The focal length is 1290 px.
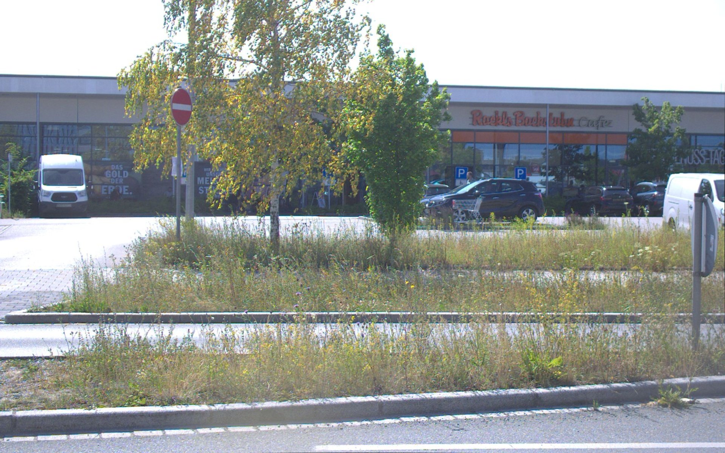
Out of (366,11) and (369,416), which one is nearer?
(369,416)

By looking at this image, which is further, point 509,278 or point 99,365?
point 509,278

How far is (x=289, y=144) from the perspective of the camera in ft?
69.9

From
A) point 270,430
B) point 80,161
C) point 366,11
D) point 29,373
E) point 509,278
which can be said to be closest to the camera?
point 270,430

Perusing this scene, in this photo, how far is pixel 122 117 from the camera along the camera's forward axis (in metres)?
66.4

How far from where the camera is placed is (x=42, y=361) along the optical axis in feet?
31.5

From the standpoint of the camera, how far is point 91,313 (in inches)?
548

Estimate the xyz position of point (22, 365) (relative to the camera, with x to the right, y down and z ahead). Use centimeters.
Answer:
(-251, 107, 962)

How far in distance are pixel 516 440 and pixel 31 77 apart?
2226 inches

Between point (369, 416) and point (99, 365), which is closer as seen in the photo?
point (369, 416)

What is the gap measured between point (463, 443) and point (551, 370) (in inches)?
56.7

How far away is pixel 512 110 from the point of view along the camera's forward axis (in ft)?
232

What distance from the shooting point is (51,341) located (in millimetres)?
11990

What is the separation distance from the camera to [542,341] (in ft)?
29.4

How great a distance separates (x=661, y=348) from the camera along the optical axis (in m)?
8.81

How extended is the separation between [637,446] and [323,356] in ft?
6.76

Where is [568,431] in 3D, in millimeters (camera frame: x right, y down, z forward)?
(1247, 1247, 7752)

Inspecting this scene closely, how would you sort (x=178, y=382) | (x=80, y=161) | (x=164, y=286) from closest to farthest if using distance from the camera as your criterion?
1. (x=178, y=382)
2. (x=164, y=286)
3. (x=80, y=161)

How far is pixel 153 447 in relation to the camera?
7.15m

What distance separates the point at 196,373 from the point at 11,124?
59630 millimetres

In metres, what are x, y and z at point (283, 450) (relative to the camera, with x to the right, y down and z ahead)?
(-0.42, 1.25, 7.11)

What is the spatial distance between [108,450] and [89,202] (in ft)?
158

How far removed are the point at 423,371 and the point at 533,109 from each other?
63351 mm
